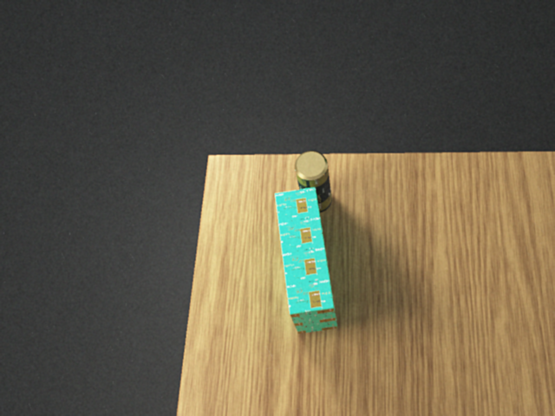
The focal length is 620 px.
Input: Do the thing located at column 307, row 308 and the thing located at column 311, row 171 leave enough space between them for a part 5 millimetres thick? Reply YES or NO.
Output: YES
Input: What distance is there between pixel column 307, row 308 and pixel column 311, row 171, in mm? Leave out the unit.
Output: 218
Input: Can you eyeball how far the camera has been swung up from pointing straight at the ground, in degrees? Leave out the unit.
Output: 26
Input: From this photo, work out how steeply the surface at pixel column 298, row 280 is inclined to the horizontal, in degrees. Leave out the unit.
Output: 0
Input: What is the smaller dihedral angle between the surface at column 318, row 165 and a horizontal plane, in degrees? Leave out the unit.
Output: 0
